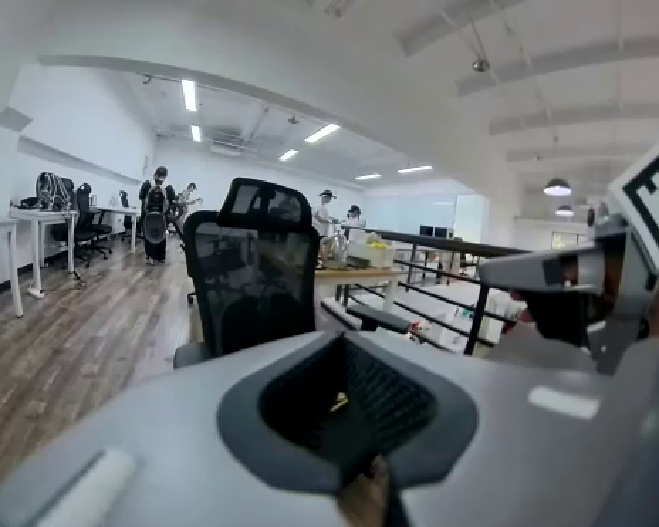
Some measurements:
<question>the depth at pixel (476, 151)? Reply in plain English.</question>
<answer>About 11.6 ft from the camera.</answer>
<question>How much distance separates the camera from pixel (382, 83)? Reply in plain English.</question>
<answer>Depth: 6.8 ft.</answer>
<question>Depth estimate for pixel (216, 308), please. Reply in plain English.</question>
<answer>2.1 ft.</answer>
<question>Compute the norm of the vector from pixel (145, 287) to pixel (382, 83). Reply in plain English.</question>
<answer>About 12.7 ft, straight-line.</answer>
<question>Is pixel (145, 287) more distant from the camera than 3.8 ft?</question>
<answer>yes</answer>
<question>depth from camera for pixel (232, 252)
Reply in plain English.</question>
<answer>Approximately 2.2 ft.</answer>
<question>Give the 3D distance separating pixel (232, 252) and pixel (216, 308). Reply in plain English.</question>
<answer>Close to 0.6 ft.</answer>
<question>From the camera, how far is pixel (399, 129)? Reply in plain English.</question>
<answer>Maybe 7.8 ft.</answer>
